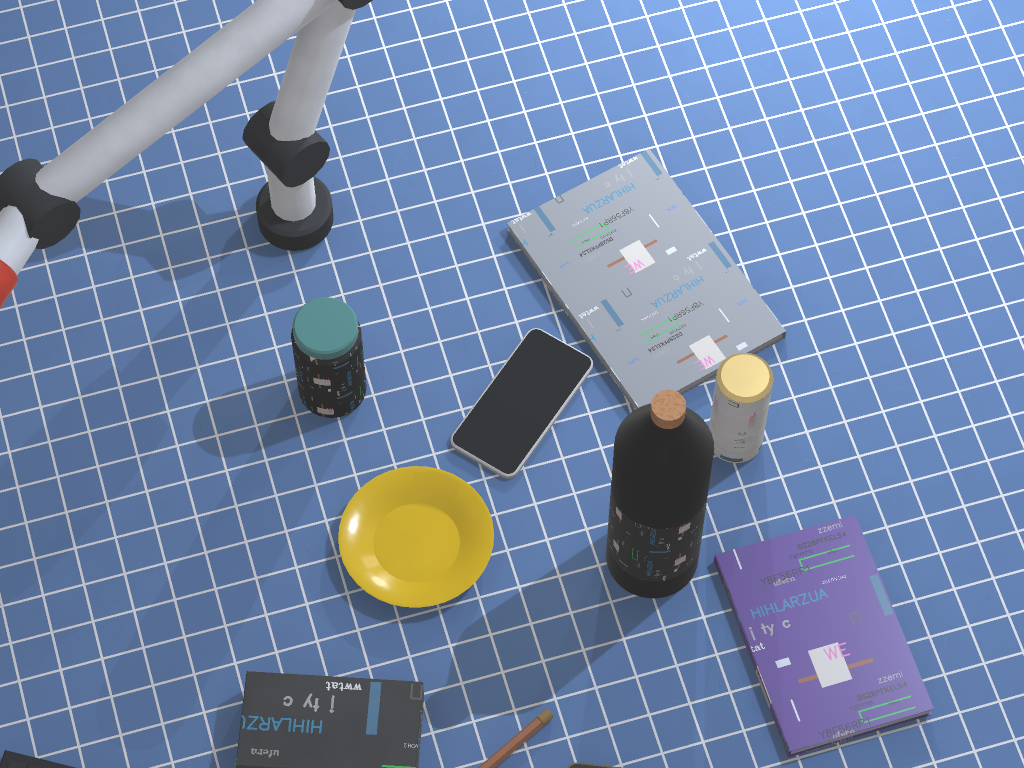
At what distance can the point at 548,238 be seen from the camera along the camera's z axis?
9.300 feet

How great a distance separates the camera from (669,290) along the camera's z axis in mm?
2807

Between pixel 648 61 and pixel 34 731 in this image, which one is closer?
pixel 34 731

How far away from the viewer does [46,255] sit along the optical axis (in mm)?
2841

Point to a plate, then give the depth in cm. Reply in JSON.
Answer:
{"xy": [416, 536], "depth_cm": 269.2}

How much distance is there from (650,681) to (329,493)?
0.361 m

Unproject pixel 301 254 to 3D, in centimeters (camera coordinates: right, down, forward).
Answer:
(-21.2, -13.0, 284.2)

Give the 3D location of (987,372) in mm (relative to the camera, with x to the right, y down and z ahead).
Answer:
(468, -11, 2780)

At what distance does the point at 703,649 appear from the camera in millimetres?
2642

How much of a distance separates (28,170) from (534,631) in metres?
0.641

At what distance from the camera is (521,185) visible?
2881mm

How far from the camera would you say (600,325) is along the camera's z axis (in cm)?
278.8

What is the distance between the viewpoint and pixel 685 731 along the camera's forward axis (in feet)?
8.542

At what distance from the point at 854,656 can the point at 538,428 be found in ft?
1.244

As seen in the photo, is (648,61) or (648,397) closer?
(648,397)

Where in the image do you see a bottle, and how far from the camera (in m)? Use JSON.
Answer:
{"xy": [658, 496], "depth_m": 2.471}

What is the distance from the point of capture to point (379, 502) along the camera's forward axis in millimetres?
2701

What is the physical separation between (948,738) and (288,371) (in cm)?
73.1
